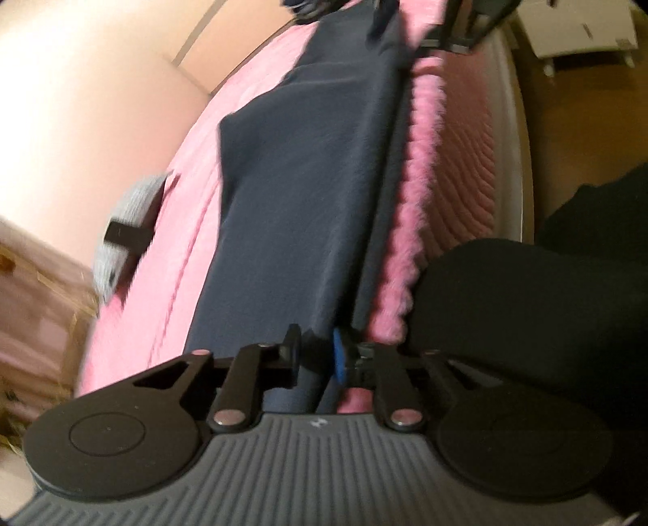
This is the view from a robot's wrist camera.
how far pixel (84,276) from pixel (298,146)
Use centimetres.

149.9cm

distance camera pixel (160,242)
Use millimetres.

602mm

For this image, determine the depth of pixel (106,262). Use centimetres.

64.9cm

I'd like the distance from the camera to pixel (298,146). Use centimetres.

24.8cm

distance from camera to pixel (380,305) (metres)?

0.156m

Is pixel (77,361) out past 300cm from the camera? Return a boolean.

False

